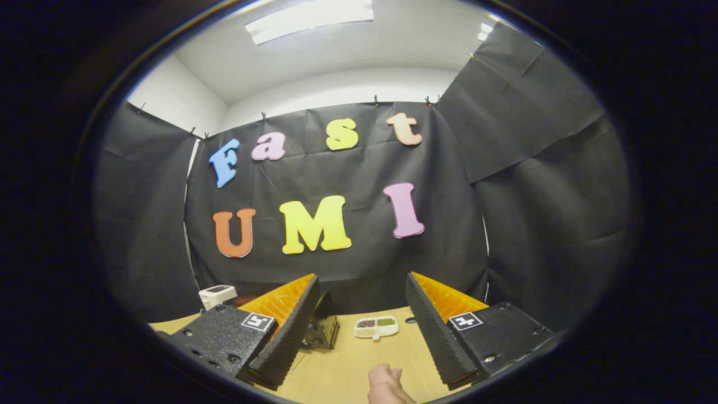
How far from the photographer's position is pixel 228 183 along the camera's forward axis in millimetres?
876

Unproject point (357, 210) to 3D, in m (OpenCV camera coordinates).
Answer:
(-0.013, 0.025, 0.868)

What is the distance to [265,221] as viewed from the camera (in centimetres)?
84.7

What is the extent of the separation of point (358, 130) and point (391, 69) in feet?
3.98

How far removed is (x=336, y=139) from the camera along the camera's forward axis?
0.95 m

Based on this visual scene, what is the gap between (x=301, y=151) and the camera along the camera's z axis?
3.069ft

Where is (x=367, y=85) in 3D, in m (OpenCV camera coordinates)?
(0.060, -1.212, 1.268)

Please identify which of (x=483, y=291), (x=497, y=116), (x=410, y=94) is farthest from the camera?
(x=410, y=94)

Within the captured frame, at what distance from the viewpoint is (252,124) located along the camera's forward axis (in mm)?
970

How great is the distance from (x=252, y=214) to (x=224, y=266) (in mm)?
400

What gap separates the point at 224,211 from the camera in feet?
2.72

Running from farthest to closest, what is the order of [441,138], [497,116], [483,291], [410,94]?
1. [410,94]
2. [441,138]
3. [483,291]
4. [497,116]

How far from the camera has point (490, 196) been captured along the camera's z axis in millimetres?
716

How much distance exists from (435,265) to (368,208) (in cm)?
46.8

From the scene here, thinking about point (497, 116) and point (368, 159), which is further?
point (368, 159)

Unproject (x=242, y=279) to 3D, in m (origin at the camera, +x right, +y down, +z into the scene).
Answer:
(-0.643, 0.459, 0.754)

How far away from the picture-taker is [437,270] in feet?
2.59

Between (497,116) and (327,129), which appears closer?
(497,116)

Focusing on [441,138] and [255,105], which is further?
[255,105]

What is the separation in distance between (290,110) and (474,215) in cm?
142.0

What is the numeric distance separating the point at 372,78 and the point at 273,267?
73.16 inches

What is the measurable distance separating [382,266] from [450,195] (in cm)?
53.3

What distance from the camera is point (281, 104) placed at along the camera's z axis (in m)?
1.28
